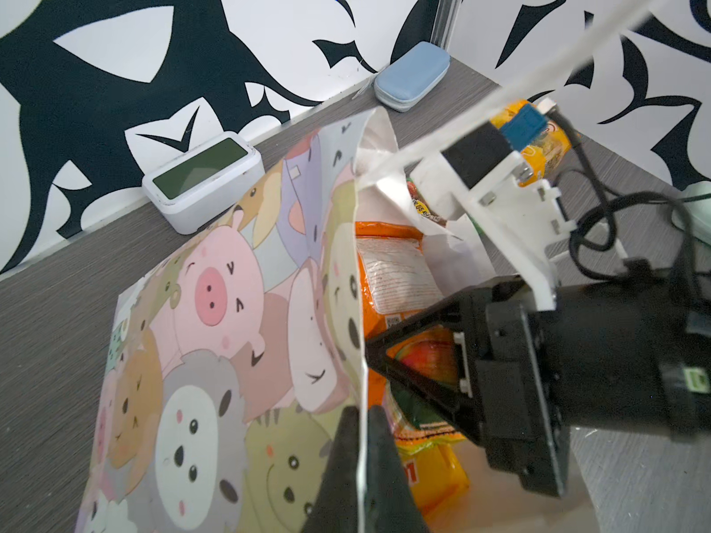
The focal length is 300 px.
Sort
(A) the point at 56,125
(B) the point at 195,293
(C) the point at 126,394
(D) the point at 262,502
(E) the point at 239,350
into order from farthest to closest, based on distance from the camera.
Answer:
(A) the point at 56,125, (C) the point at 126,394, (B) the point at 195,293, (E) the point at 239,350, (D) the point at 262,502

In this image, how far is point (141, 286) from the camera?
23.2 centimetres

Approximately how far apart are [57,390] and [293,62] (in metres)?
0.484

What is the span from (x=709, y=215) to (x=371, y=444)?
589 mm

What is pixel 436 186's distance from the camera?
6.05 inches

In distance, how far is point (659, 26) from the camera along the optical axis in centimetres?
42.7

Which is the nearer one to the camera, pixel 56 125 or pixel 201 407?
pixel 201 407

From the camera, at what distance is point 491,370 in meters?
0.119

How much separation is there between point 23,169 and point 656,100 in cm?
88.7

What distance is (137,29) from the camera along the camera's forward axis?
315mm

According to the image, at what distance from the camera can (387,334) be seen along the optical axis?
179 millimetres

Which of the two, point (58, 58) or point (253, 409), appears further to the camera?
point (58, 58)

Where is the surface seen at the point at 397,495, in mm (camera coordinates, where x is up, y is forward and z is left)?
(-44, 63, -9)

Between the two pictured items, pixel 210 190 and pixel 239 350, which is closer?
pixel 239 350

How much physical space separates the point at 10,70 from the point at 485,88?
669 mm

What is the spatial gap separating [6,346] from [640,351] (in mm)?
499

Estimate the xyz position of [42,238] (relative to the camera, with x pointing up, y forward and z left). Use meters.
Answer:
(0.033, 0.375, 0.388)

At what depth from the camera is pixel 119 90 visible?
0.338m

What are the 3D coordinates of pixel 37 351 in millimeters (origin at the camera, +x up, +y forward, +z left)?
(-80, 309, 321)

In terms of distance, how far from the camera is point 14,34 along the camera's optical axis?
0.263 metres

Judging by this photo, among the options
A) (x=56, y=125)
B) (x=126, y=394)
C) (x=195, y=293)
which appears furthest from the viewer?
(x=56, y=125)

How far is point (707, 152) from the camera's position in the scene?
1.547ft

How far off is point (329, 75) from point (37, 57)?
1.248ft
